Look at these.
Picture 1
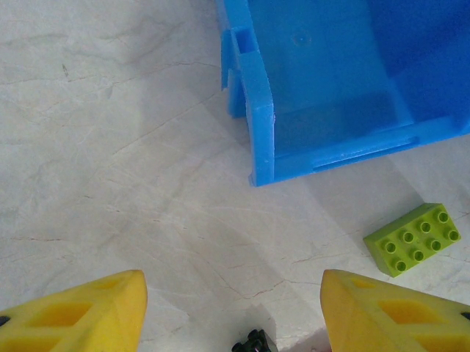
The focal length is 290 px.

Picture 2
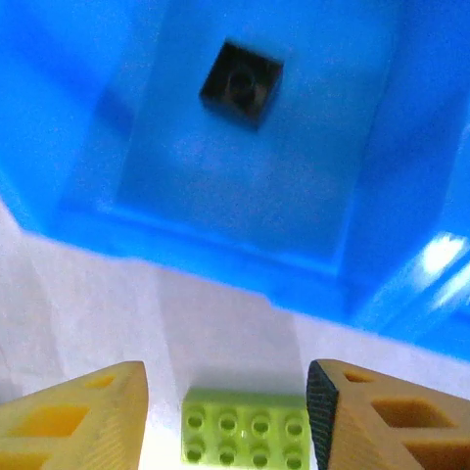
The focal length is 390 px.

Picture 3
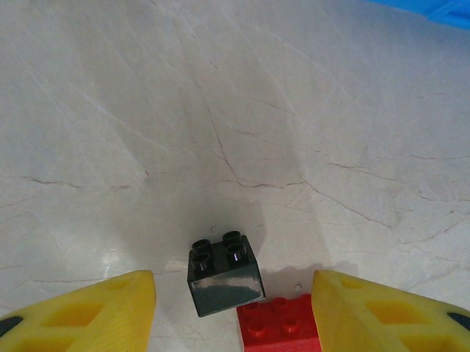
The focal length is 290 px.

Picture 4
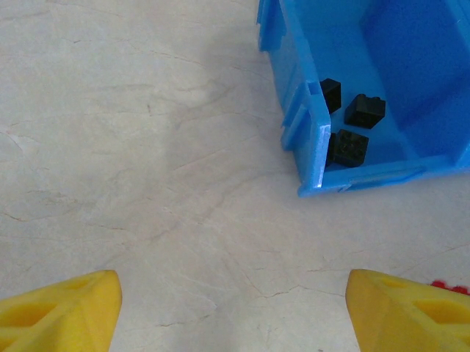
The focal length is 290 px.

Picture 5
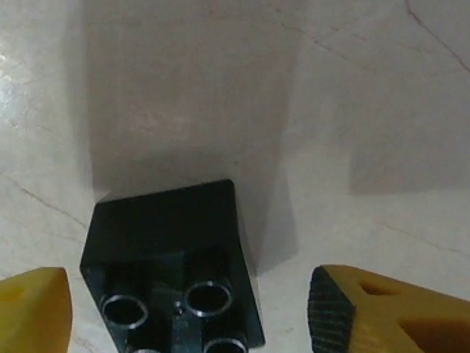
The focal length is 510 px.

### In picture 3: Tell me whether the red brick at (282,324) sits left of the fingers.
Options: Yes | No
No

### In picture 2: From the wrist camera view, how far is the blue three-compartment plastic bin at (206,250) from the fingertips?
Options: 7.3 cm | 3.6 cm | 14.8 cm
7.3 cm

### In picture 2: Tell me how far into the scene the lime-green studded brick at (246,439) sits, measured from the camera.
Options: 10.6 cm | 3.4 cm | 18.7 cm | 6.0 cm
18.7 cm

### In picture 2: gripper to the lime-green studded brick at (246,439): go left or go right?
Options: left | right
right

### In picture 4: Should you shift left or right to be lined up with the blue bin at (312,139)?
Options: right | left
right

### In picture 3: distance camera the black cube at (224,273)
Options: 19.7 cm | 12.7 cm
12.7 cm

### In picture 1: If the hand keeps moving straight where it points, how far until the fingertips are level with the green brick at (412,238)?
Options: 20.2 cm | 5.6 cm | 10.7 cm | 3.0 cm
10.7 cm

